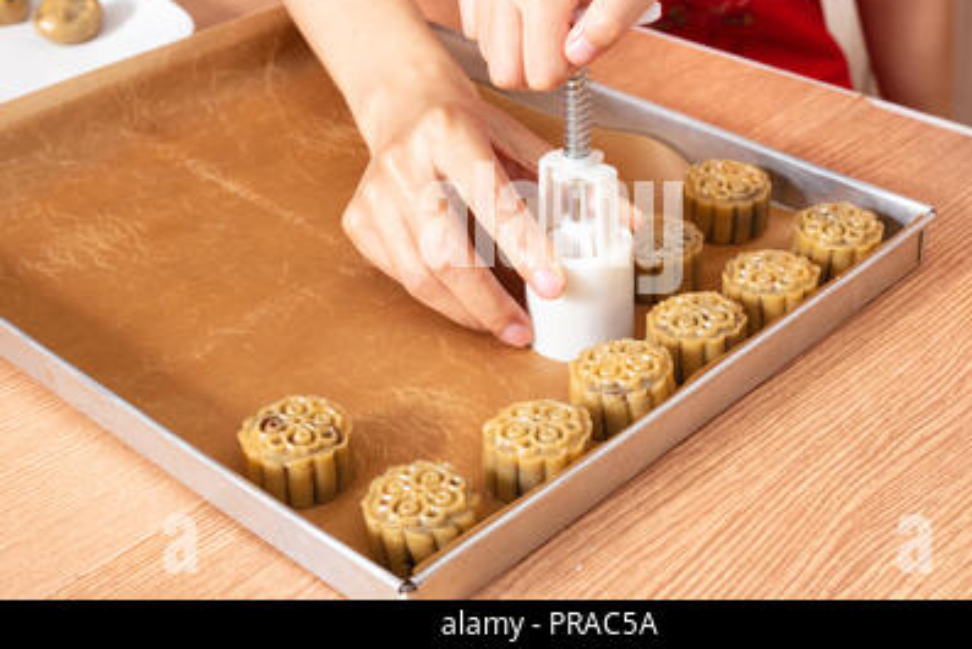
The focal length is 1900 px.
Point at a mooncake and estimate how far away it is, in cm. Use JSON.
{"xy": [299, 449], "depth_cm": 69.3}
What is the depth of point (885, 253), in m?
0.789
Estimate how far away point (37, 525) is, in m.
0.695
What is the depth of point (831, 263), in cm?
79.8
